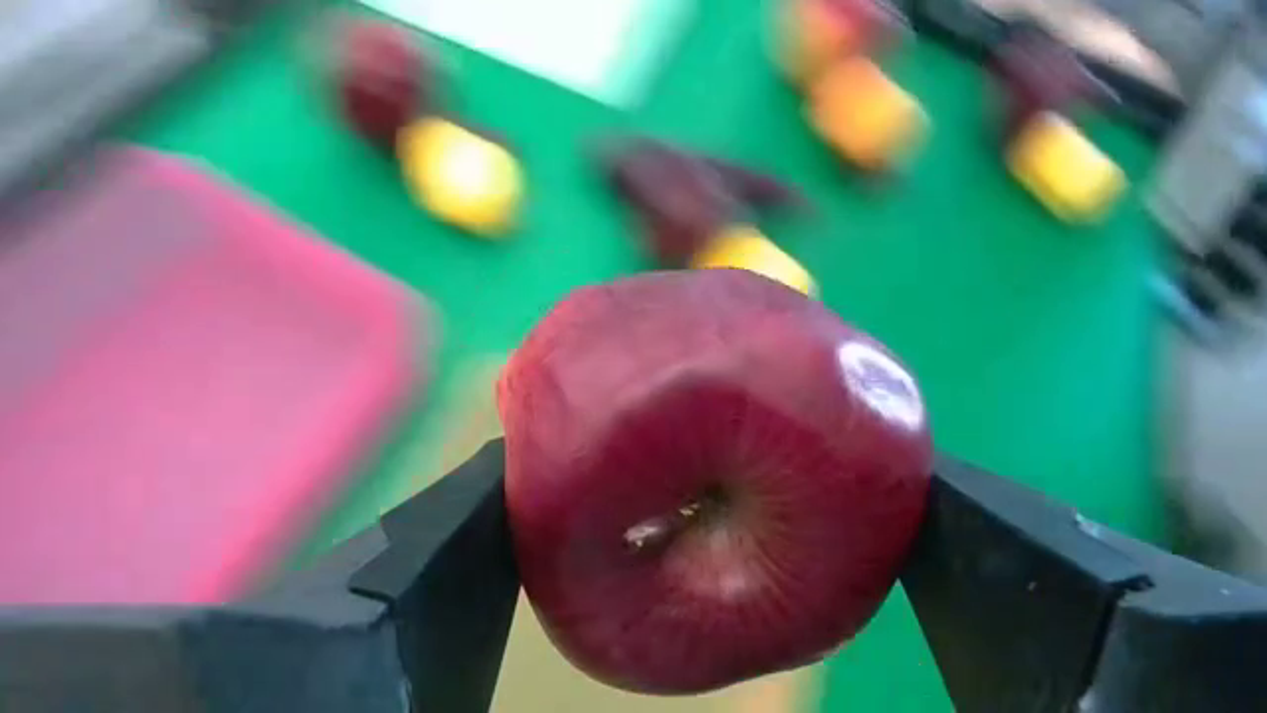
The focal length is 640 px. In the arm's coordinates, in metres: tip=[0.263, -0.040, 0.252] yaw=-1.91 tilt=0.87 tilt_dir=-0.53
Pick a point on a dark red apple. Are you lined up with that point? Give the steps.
Dark red apple: pixel (713, 476)
Going straight down, the gripper lands at: (698, 474)
Error right in the picture ~ -0.008 m (measured in the arm's xy plane; from this camera angle, the point appears right of the landing spot)
Error up in the picture ~ -0.010 m
Picture right, in the arm's axes = (cos(yaw), sin(yaw)) = (cos(-1.91), sin(-1.91)) = (-0.333, -0.943)
Picture up, in the arm's axes = (-sin(yaw), cos(yaw)) = (0.943, -0.333)
Move = error right * picture right + error up * picture up = -0.008 * (-0.333, -0.943) + (-0.010) * (0.943, -0.333) = (-0.007, 0.011) m
New position = tip + move = (0.263, -0.040) + (-0.007, 0.011) = (0.256, -0.029) m
Distance to move = sqrt((-0.007)**2 + 0.011**2) = 0.013 m
Lined up (within 0.02 m)? 0.013 < 0.02, so yes
